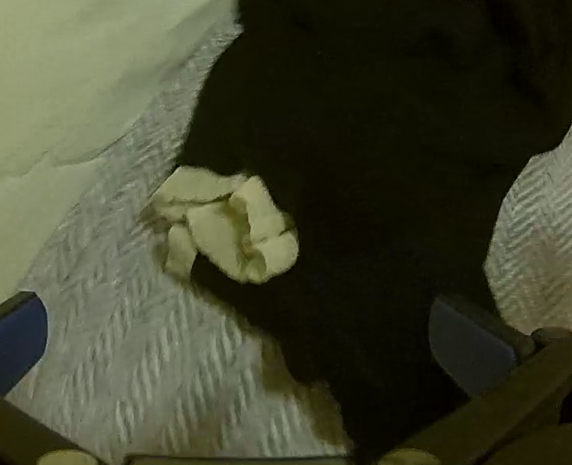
* **distance the black garment at (412,99) to the surface at (255,290):** 14.4 cm
* **farther from lens, the black garment at (412,99) or the surface at (403,384):** the black garment at (412,99)
* **the surface at (500,260) vs the surface at (244,18) farther:** the surface at (244,18)
* **foreground pick, the surface at (178,125) vs the surface at (255,290):** the surface at (255,290)
* **the surface at (200,343) camera distance:** 28.2 cm
* **Distance (the surface at (178,125), the surface at (500,260)):** 19.7 cm
